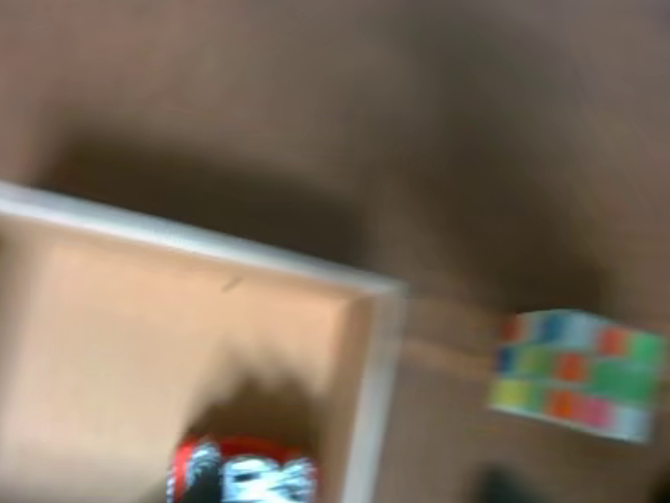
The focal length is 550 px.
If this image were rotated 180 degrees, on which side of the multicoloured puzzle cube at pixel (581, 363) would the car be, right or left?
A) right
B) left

A) right

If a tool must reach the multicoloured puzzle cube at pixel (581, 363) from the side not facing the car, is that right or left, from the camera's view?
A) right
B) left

A) right

